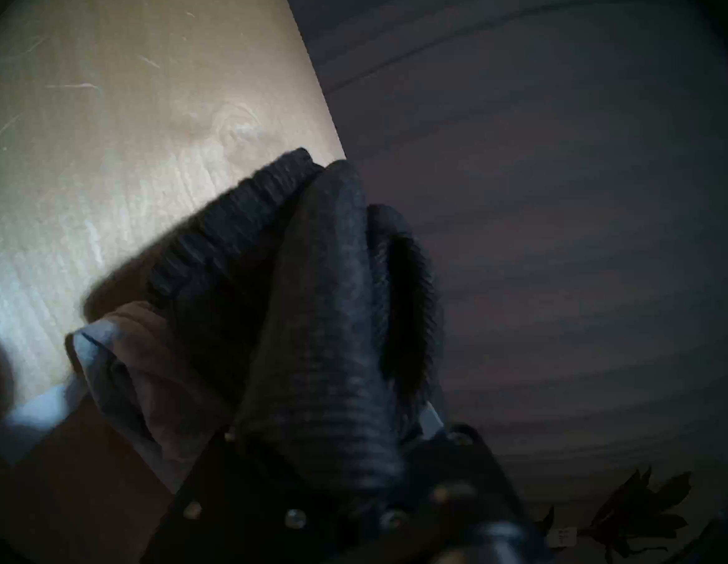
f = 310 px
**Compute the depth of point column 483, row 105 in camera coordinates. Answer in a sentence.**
Seen from the camera, point column 483, row 105 lies at a depth of 72.2 cm.

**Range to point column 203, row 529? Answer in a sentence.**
From the lens, point column 203, row 529 is about 5.0 cm away.

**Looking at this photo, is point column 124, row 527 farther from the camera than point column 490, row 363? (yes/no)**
no

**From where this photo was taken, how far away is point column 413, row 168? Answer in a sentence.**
The estimated depth of point column 413, row 168 from the camera is 83.4 cm.

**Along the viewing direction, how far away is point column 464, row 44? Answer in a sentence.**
As far as I can tell, point column 464, row 44 is 67.1 cm from the camera.

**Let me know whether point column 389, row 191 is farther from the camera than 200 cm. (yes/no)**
no

